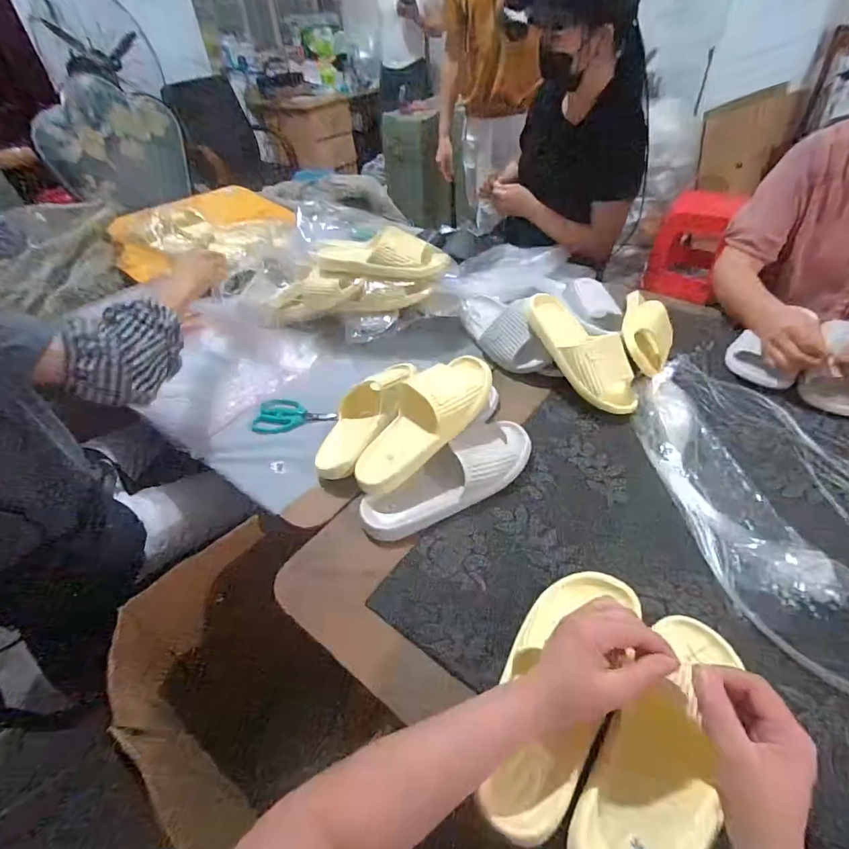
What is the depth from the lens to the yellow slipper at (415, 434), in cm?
64.0
